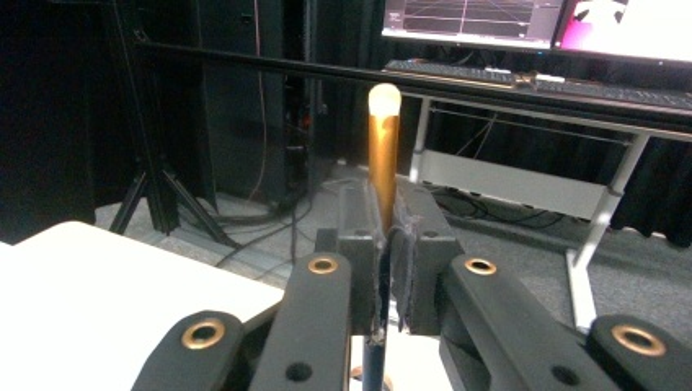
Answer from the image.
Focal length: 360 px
Of the spot at pixel <565, 303> and the spot at pixel <624, 360>, the camera is closer to the spot at pixel <624, 360>.
From the lens, the spot at pixel <18, 111> is about 106.0 centimeters away.
The depth of the spot at pixel <56, 302> is 40.9 centimeters.
The spot at pixel <191, 64> is at a depth of 125.9 centimeters.
The Euclidean distance from the spot at pixel <18, 111> to the spot at pixel <28, 119> measures 3.4 centimeters.
The z-distance from the camera to the spot at pixel <568, 109> is 79.0 centimeters.
The range from the camera to the spot at pixel <28, 119> is 108.8 centimeters.
